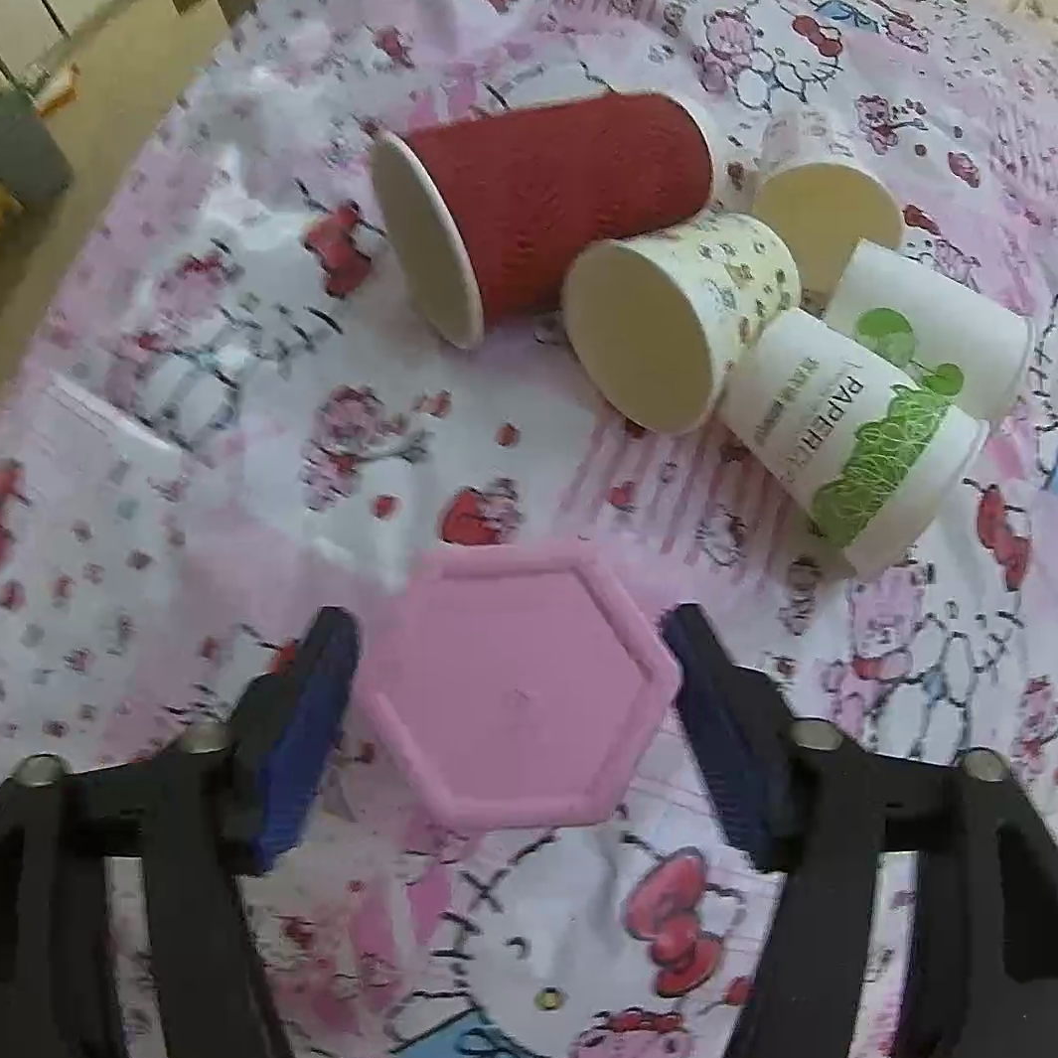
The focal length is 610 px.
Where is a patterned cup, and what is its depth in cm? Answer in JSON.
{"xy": [663, 314], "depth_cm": 18.5}
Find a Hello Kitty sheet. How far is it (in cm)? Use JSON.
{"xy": [232, 435], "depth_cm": 23.2}
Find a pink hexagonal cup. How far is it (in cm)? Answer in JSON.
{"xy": [520, 686], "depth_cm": 9.4}
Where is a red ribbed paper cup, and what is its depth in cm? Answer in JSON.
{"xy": [492, 207], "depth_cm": 18.6}
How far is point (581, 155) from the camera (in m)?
0.200
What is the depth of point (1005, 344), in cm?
16.9
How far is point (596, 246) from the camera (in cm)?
19.3
